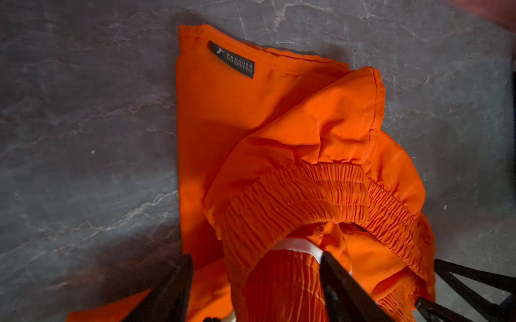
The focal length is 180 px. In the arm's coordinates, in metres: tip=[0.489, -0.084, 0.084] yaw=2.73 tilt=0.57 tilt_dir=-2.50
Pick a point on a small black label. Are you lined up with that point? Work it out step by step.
Small black label: pixel (244, 65)
Spot straight below the gripper: (229, 222)
Gap right in the image ≈ 0.011 m
Gap up in the image ≈ 0.130 m
Image right, in the arm's axes = (cos(yaw), sin(yaw)) = (cos(2.73), sin(2.73)) = (-0.916, 0.400)
Image up, in the arm's axes = (-sin(yaw), cos(yaw)) = (-0.400, -0.916)
Move = gap right × image right + gap up × image up = 0.011 × (-0.916, 0.400) + 0.130 × (-0.400, -0.916) = (-0.062, -0.115) m
New position = tip + move = (0.489, -0.084) + (-0.062, -0.115) = (0.427, -0.199) m
Length of the move = √((-0.062)² + (-0.115)²) = 0.131 m
Lined up (within 0.02 m)? 0.131 ≥ 0.02, so no
